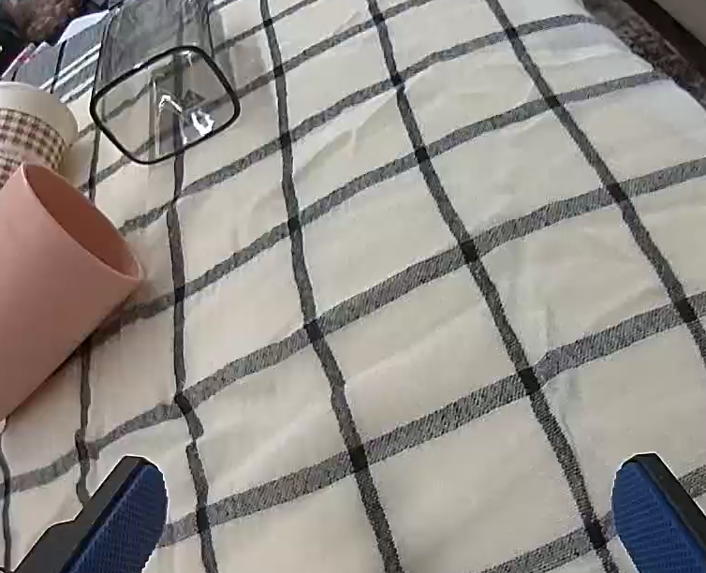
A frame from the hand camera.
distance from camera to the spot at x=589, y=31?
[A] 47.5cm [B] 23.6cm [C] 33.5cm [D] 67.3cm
B
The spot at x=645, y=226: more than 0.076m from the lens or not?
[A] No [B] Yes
B
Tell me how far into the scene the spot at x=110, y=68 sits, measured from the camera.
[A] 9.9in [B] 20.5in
A
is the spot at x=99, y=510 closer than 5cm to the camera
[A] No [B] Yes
A
